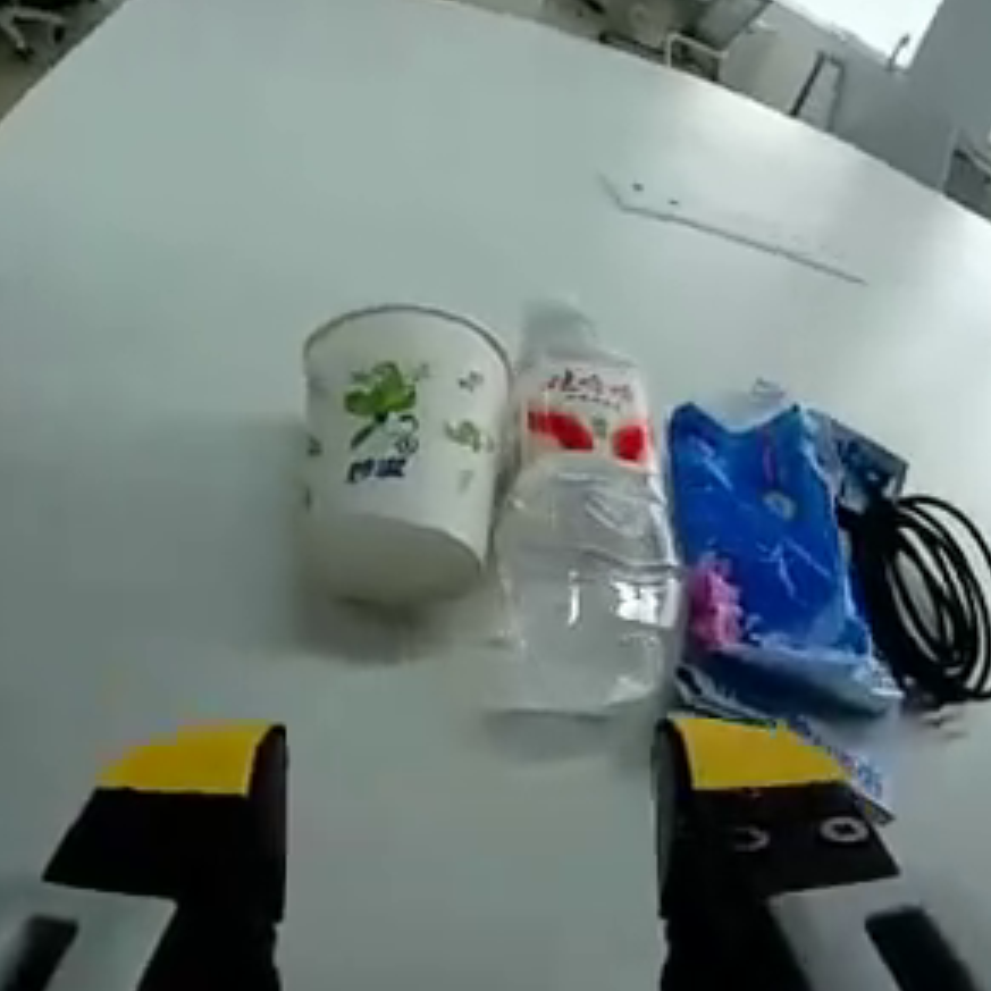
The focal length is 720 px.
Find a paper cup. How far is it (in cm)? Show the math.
Pixel: (406, 383)
Edge pixels: (406, 308), (406, 604)
Apparent size = 604 − 308 = 296 px
Real size ≈ 9.4 cm
Depth = focal length × real size ÷ apparent size = 720 × 9.4 ÷ 296 = 22.9 cm
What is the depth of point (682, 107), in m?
0.846
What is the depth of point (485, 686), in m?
0.219
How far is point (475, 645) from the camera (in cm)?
22.9
